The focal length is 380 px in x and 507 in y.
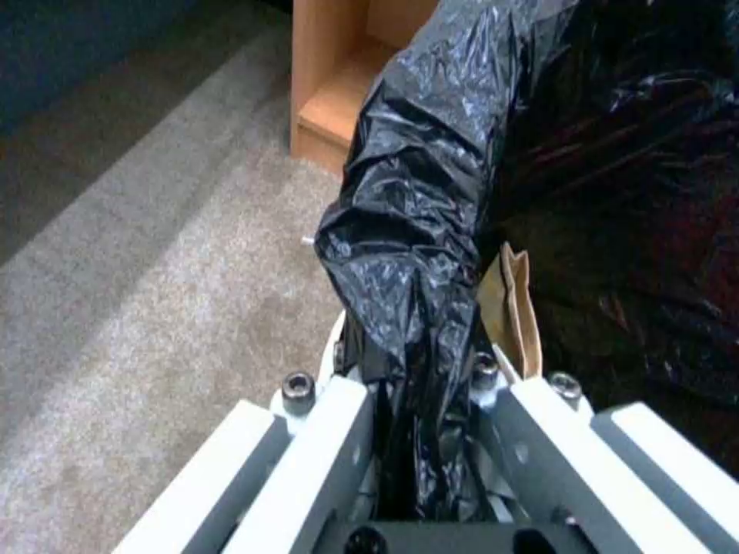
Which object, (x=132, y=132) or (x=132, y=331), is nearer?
(x=132, y=331)

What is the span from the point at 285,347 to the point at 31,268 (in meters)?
0.333

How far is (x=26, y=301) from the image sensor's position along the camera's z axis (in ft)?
1.485

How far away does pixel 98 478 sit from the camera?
1.225 feet

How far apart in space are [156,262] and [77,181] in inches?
7.11

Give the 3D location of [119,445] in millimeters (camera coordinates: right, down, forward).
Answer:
(-260, 134, 391)

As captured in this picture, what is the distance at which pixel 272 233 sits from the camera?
573 millimetres

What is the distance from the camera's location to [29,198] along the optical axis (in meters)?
0.530

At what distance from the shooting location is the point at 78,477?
37.0 cm

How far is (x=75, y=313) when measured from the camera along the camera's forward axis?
455 millimetres

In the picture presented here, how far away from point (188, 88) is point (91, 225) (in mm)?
296

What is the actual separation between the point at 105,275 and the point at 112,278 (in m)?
0.011

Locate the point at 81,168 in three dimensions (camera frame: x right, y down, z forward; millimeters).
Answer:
(-441, -123, 575)

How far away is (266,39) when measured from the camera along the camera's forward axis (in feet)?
2.818

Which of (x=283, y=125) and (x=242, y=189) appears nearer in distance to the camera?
(x=242, y=189)

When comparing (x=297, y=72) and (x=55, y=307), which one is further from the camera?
(x=297, y=72)

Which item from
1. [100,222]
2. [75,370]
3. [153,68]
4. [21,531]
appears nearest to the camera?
[21,531]

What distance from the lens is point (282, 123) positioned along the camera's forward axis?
2.342 ft

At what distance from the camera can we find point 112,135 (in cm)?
62.3

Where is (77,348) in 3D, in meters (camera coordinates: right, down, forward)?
(-0.339, 0.065, 0.434)

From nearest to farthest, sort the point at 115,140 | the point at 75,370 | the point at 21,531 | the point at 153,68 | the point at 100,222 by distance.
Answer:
the point at 21,531, the point at 75,370, the point at 100,222, the point at 115,140, the point at 153,68

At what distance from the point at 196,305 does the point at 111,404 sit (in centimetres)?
12.6

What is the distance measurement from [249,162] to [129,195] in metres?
0.183
